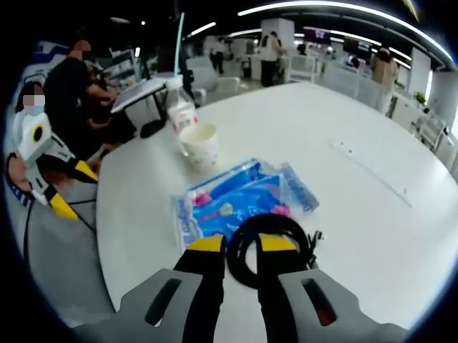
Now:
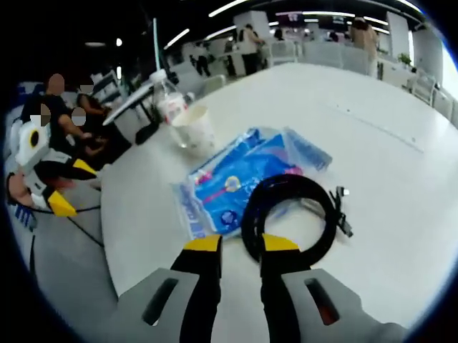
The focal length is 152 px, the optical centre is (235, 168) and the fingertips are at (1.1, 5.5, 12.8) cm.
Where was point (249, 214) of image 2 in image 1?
[236, 239]
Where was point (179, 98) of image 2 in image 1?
[190, 110]
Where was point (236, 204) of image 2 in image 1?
[227, 227]
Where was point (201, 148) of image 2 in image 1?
[203, 165]
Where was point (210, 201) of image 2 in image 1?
[204, 221]
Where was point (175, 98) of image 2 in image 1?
[187, 109]
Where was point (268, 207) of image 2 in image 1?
[253, 237]
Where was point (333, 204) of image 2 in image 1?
[308, 245]
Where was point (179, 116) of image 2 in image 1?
[188, 128]
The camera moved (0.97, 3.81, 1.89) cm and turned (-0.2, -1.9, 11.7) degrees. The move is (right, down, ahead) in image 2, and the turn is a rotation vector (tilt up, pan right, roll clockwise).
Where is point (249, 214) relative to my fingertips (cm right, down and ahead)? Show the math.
Same point in image 1: (236, 239)
Lens distortion: too large to triangulate
Depth ≈ 15.9 cm
Right of the camera ≈ 1.5 cm
Down from the camera ≈ 5.0 cm
From the fingertips = (right, down, depth) - fingertips = (1.5, 5.0, 15.9) - (1.1, 5.5, 12.8) = (0.4, -0.5, 3.1) cm
Between the fingers? no
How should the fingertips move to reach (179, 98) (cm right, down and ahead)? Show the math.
Same point in image 1: (190, 110)
Lens distortion: too large to triangulate
Depth ≈ 25.5 cm
Right of the camera ≈ -10.8 cm
Down from the camera ≈ -13.3 cm
From the fingertips = (right, down, depth) - fingertips = (-10.8, -13.3, 25.5) - (1.1, 5.5, 12.8) = (-11.9, -18.8, 12.7) cm
Between the fingers? no
